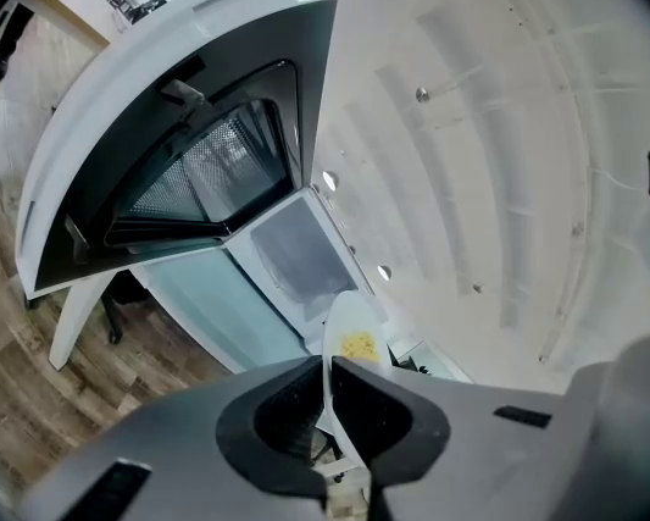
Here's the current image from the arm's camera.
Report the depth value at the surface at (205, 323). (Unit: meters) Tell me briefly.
That's 0.252 m.
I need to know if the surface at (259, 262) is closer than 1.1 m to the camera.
Yes
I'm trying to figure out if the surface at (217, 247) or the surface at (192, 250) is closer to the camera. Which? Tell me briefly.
It's the surface at (192, 250).
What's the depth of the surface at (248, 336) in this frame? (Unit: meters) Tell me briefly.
About 0.328 m from the camera.
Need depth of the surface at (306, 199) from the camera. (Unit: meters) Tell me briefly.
Somewhere near 0.402 m.
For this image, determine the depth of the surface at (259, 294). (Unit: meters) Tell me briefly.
Estimated at 0.470 m.
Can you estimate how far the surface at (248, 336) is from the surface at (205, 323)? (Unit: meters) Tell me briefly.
0.098 m
